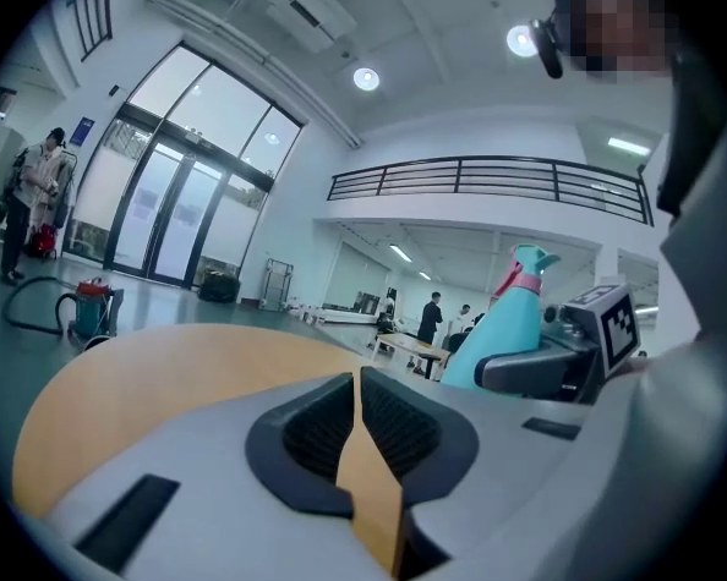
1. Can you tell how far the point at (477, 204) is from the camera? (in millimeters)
Roughly 2093 mm.
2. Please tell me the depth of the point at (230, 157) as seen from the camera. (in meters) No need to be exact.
Maybe 2.42 m.
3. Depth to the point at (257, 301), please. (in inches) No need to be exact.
The depth is 139 in.
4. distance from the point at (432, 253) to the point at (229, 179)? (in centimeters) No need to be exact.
475 cm
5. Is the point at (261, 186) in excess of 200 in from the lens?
no
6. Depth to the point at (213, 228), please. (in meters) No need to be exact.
Looks like 2.67 m.
